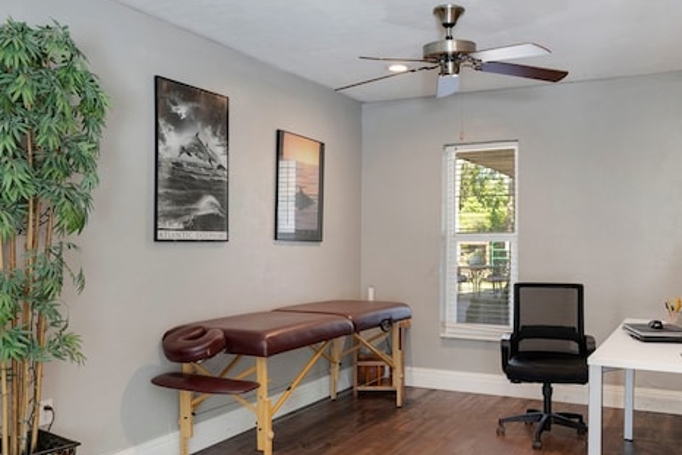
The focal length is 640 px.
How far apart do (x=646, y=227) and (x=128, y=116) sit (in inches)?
143

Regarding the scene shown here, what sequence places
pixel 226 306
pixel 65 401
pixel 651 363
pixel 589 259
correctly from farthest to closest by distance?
pixel 589 259 → pixel 226 306 → pixel 65 401 → pixel 651 363

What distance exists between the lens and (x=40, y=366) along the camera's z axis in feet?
8.69

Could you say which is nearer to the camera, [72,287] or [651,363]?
[651,363]

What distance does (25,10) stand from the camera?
2.94 meters

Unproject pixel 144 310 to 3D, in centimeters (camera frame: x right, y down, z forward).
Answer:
(-106, 45, 349)

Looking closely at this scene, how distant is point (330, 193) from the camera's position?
528cm

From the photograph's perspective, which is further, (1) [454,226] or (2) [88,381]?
(1) [454,226]

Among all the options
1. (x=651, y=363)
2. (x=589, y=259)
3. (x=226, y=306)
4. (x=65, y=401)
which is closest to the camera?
(x=651, y=363)

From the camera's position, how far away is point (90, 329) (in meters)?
3.19

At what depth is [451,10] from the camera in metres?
3.36

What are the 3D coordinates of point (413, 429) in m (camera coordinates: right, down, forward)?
(0.48, 1.35, 4.21)

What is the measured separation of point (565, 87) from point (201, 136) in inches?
113

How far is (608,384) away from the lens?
4695 millimetres

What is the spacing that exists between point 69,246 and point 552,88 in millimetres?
3779

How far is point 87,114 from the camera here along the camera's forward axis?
9.09 ft

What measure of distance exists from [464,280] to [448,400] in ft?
3.37

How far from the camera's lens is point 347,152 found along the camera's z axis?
18.2ft

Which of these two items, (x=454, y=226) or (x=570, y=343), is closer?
(x=570, y=343)

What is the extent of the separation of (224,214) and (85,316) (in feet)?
3.75

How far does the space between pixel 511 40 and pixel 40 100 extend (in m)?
2.67

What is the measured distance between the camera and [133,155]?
3448 millimetres

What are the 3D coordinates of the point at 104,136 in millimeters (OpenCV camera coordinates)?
(-1192, -457, 3296)
